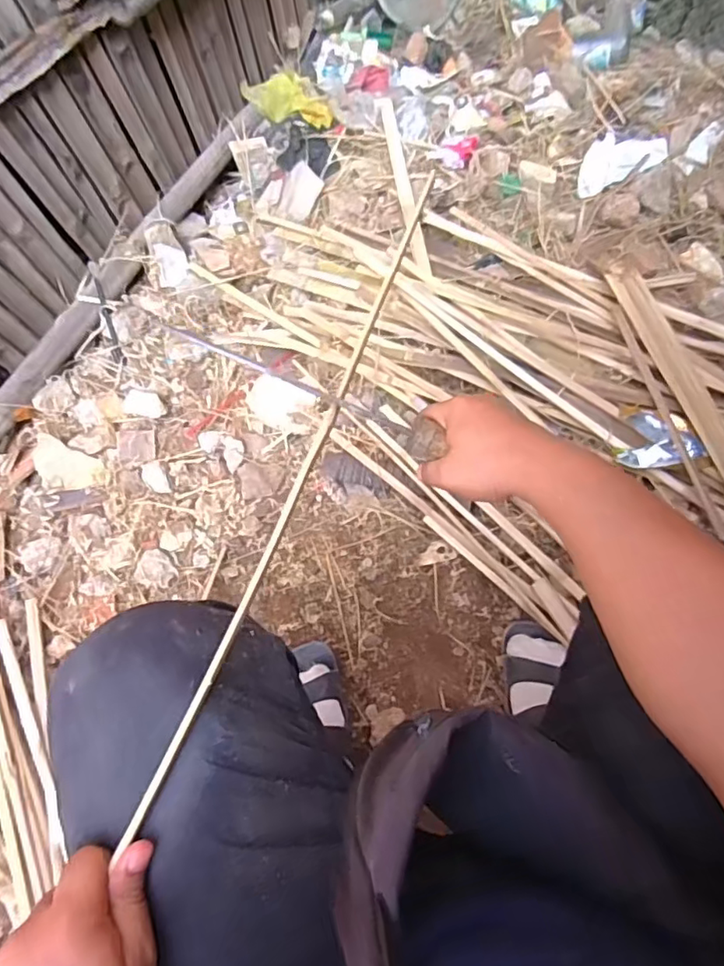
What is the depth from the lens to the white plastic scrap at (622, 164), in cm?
105.1
